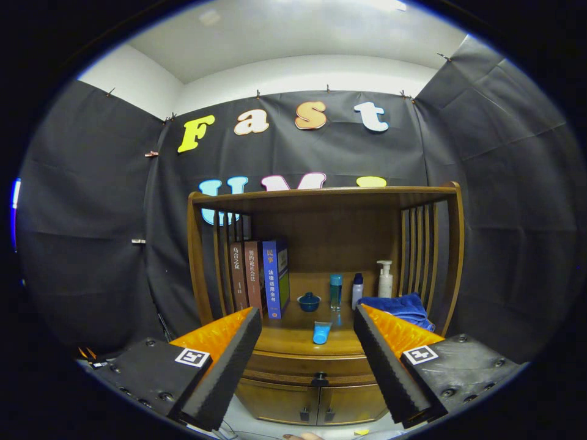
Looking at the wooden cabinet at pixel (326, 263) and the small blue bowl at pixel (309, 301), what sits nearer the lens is the small blue bowl.
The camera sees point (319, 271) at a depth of 69 centimeters.
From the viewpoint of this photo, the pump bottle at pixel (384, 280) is 55 centimeters away.
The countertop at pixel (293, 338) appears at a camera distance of 41 centimeters.
